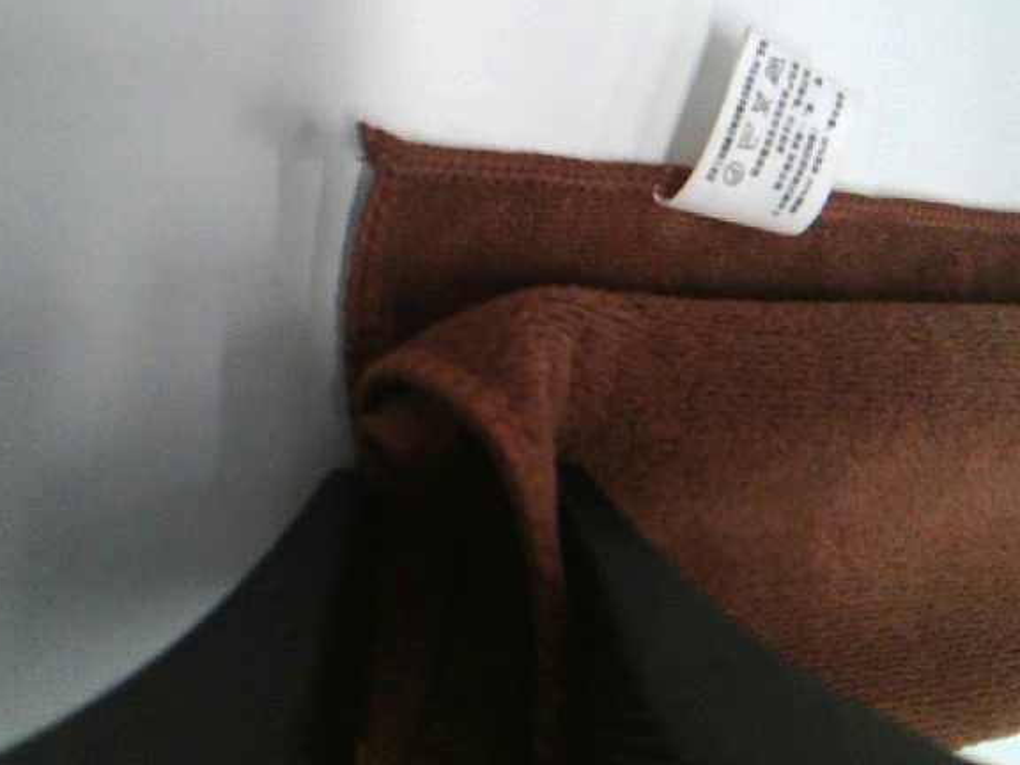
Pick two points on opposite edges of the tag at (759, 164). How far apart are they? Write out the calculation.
Real size ≈ 2.9 cm
Edge pixels: (727, 221), (815, 69)
Size in the image = √((815 - 727)² + (221 - 69)²) = 176 px
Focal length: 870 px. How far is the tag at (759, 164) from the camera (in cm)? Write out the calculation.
Depth = focal length × real size / size in the image = 870 × 2.9 / 176 = 14.3 cm
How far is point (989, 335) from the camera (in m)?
0.158
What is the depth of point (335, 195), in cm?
12.3
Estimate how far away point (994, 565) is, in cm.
15.8
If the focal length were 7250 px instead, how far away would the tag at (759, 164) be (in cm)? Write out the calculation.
Depth = focal length × real size / size in the image = 7250 × 2.9 / 176 = 119.5 cm
